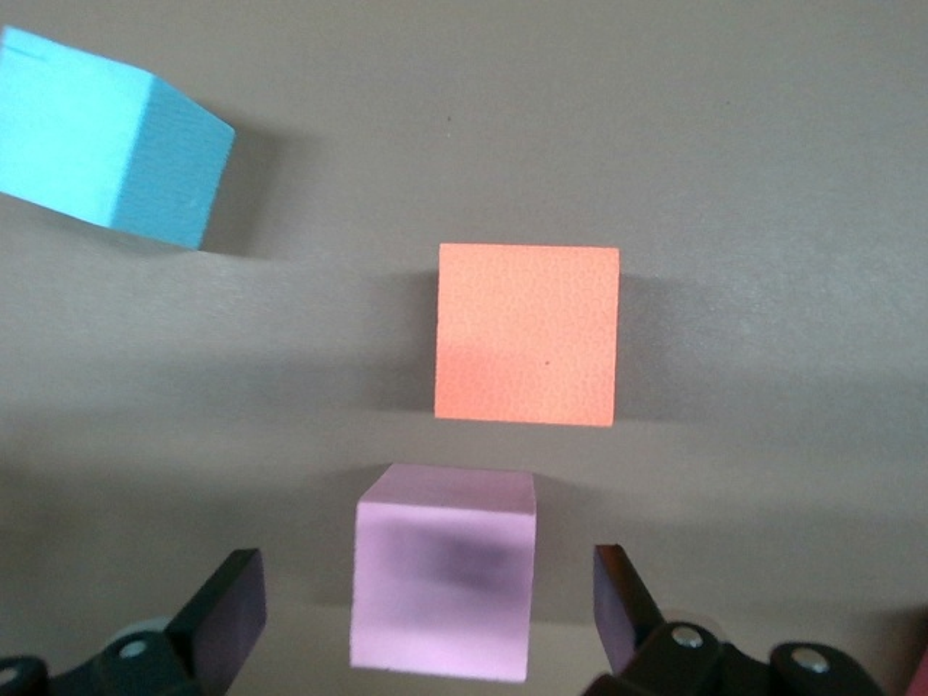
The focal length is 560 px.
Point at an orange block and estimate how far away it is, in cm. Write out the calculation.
Position in the image: (527, 312)
Edges: (438, 331), (615, 337)
Size in pixels = sqrt((615 - 438)^2 + (337 - 331)^2) = 177 px
Real size ≈ 5.7 cm
Distance from the camera = focal length * real size / size in pixels = 560 * 5.7 / 177 = 18.0 cm
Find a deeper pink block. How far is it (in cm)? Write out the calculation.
Position in the image: (442, 535)
Edges: (356, 566), (533, 577)
Size in pixels = sqrt((533 - 356)^2 + (577 - 566)^2) = 177 px
Real size ≈ 5.9 cm
Distance from the camera = focal length * real size / size in pixels = 560 * 5.9 / 177 = 18.7 cm
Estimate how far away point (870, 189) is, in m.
0.229
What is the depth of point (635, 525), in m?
0.242
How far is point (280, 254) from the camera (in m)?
0.254
